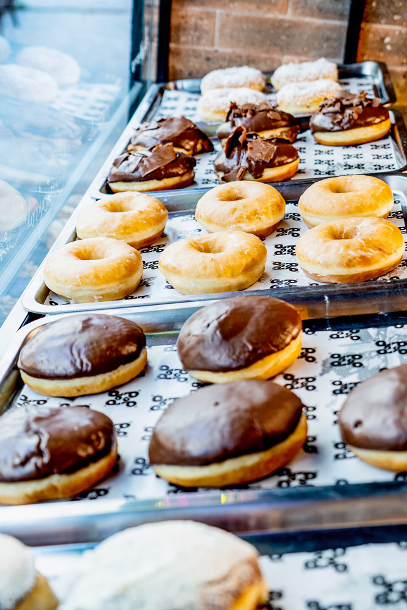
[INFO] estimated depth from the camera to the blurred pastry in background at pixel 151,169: 0.814 metres
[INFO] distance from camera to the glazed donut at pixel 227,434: 0.519 metres
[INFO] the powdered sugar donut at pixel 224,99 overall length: 0.083 metres
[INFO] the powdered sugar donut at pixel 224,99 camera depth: 1.000 metres
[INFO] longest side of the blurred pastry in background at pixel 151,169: 0.088 metres
